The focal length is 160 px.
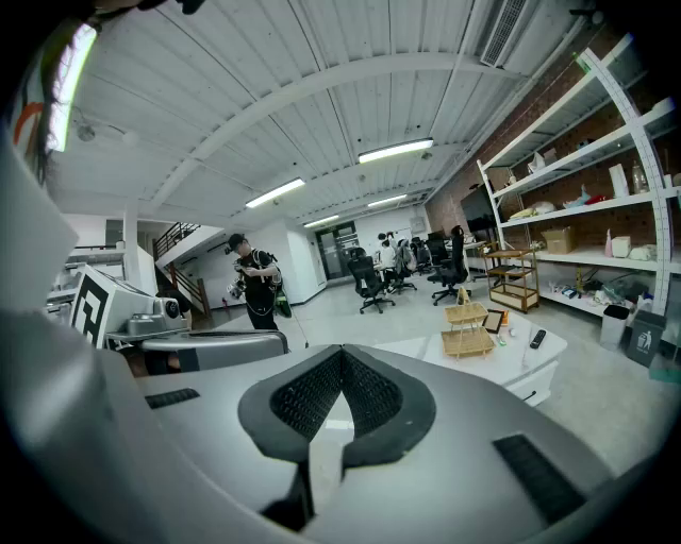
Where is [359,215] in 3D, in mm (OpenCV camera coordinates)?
(537, -1753, 5299)

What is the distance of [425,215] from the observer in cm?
500.6

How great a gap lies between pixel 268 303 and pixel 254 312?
0.630 feet

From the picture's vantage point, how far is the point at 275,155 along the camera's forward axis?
82.78 inches

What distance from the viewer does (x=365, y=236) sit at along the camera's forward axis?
5.350 metres

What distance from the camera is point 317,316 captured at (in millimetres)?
3330

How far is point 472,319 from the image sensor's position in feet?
1.938

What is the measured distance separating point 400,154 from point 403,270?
2.462m

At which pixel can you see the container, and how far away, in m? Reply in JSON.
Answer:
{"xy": [468, 330], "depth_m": 0.744}

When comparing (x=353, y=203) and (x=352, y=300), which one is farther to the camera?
(x=353, y=203)

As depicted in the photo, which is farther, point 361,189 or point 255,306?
point 361,189

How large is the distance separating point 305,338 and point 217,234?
4.090 meters

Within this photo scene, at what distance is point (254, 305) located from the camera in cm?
160.9

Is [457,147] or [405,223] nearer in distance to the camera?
[457,147]

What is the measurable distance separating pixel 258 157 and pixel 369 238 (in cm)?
405.4

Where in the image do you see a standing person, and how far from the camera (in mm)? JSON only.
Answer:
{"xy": [256, 282], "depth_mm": 1608}

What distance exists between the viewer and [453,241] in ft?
6.524

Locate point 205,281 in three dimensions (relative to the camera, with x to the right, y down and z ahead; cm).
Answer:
(-506.8, 52.9, 488.3)

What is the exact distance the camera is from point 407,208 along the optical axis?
5.111 meters
